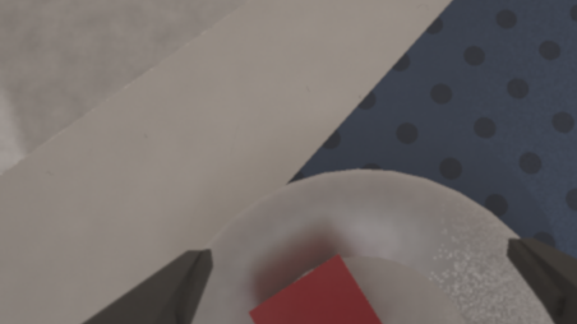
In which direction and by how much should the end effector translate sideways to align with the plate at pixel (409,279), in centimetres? 3.1 centimetres to the right
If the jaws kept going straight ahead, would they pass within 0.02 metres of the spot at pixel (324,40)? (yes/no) No
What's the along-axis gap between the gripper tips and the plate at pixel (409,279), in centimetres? Roughly 6.9 centimetres
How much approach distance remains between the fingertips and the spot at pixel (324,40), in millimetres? Roughly 142 millimetres
